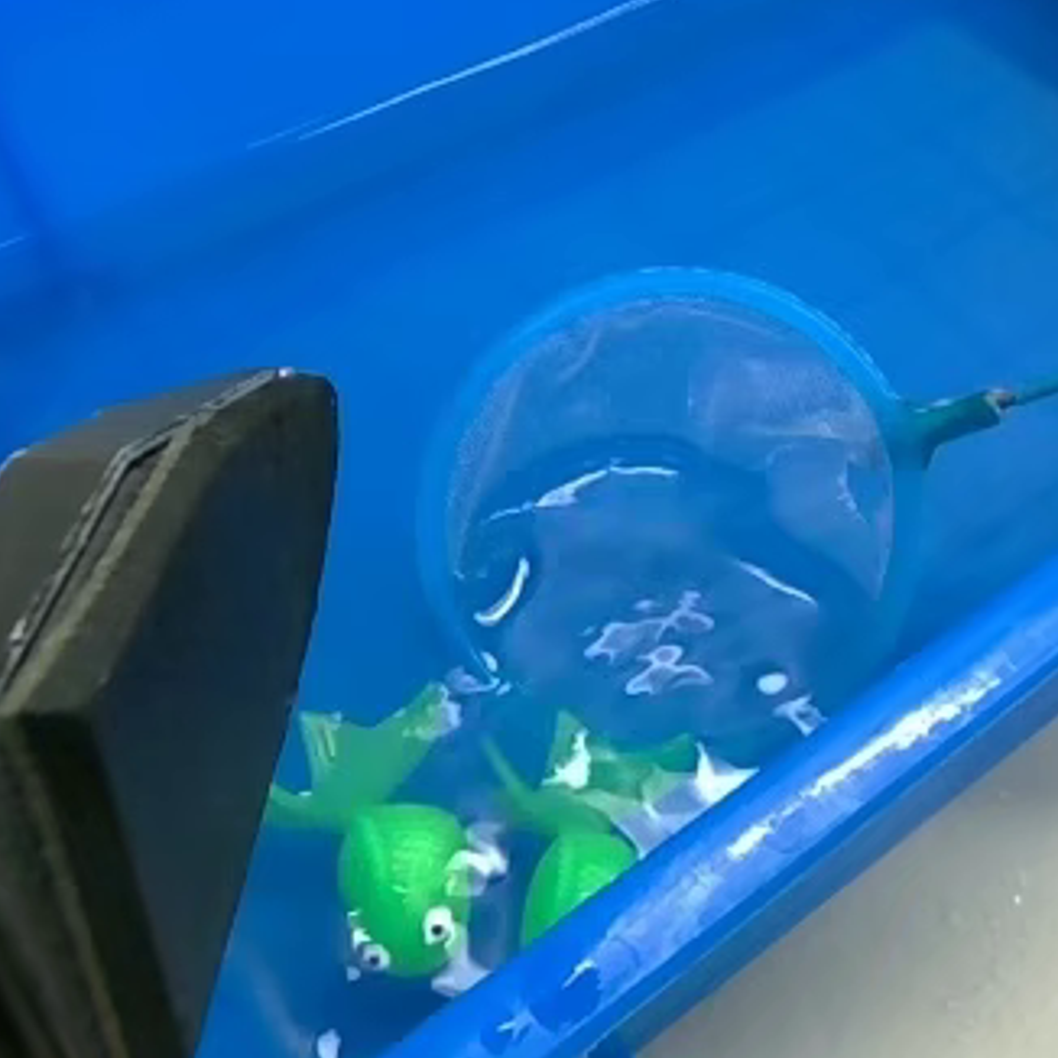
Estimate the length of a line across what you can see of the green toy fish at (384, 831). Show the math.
Physical span ≈ 3.9 cm
Edges: (349, 724), (436, 989)
Apparent span = √((436 − 349)² + (989 − 724)²) = 279 px
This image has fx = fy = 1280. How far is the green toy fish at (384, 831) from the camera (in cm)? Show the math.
Depth = focal length × physical span ÷ apparent span = 1280 × 3.9 ÷ 279 = 17.9 cm
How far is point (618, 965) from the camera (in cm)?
12.2
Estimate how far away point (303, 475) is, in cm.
9.1
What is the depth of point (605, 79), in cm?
29.3
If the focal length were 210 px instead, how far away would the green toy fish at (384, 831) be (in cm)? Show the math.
Depth = focal length × physical span ÷ apparent span = 210 × 3.9 ÷ 279 = 2.9 cm
